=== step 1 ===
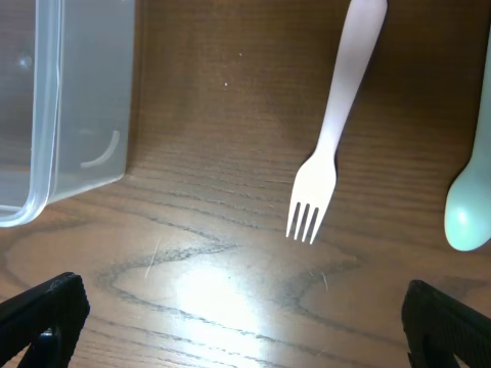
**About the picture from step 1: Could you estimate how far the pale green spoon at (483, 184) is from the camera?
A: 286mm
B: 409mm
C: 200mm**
C: 200mm

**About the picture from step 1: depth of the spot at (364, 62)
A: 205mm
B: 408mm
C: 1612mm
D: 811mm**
A: 205mm

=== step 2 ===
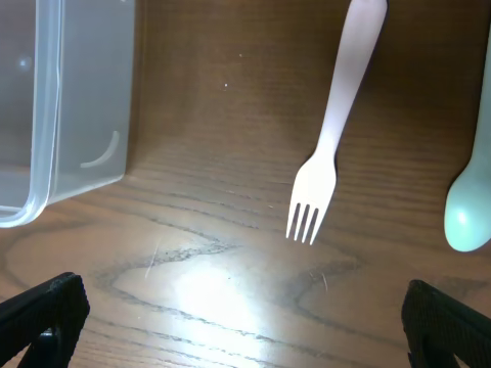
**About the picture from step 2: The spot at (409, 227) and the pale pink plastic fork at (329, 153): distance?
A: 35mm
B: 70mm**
B: 70mm

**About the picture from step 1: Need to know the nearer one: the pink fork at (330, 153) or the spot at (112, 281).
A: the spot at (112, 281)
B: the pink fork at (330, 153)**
B: the pink fork at (330, 153)

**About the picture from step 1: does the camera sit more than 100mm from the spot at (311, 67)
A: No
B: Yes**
B: Yes

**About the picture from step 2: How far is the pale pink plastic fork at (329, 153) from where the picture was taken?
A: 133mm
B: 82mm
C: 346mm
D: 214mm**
D: 214mm

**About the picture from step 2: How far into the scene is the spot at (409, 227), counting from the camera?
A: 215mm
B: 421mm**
A: 215mm

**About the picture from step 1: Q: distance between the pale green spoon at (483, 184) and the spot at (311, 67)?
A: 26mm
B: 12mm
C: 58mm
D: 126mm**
D: 126mm

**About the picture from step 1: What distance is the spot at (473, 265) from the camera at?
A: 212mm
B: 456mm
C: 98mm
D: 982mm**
A: 212mm

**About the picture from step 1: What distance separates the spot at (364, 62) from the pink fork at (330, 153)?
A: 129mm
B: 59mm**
B: 59mm

